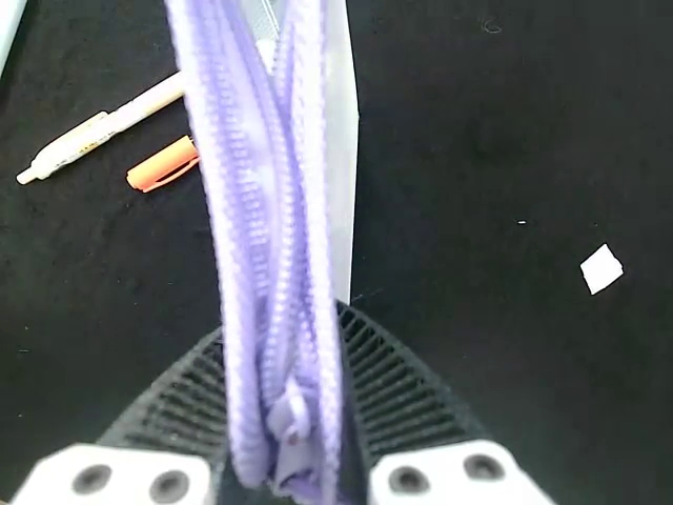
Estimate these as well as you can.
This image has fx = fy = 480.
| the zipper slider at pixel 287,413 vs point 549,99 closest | the zipper slider at pixel 287,413 |
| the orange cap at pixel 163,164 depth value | 26 centimeters |
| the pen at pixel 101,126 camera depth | 26 centimeters |
